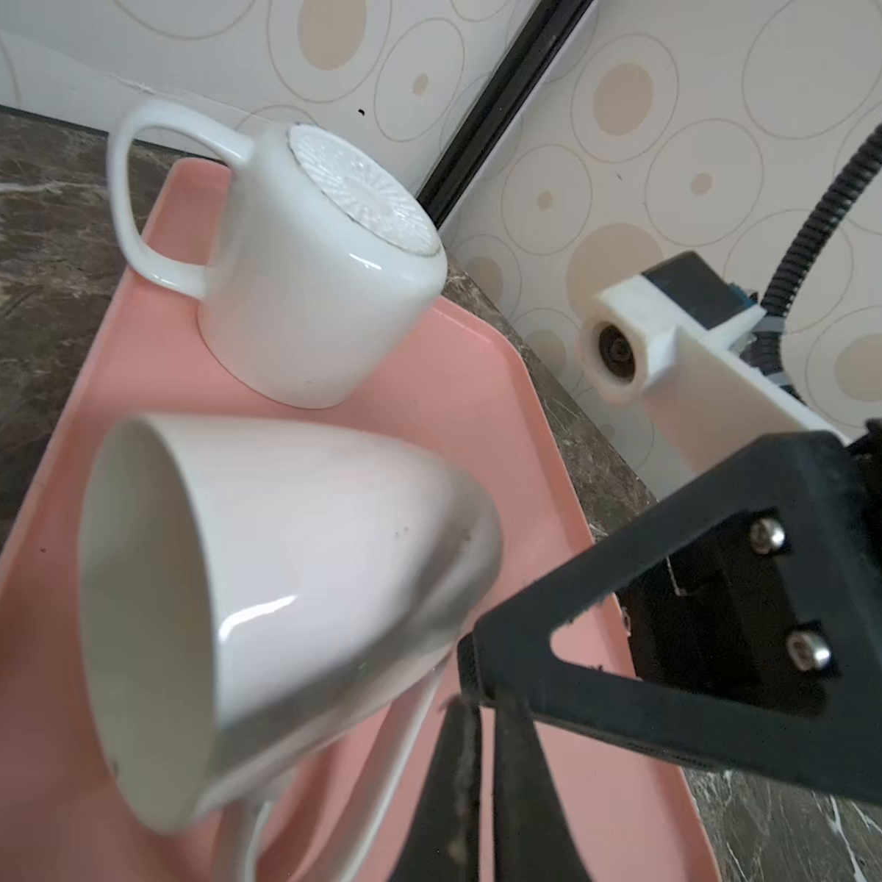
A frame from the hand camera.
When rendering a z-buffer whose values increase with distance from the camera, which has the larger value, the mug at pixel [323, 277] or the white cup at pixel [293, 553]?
The mug.
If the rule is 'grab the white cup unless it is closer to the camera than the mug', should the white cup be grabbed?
No.
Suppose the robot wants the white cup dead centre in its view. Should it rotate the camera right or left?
Left.
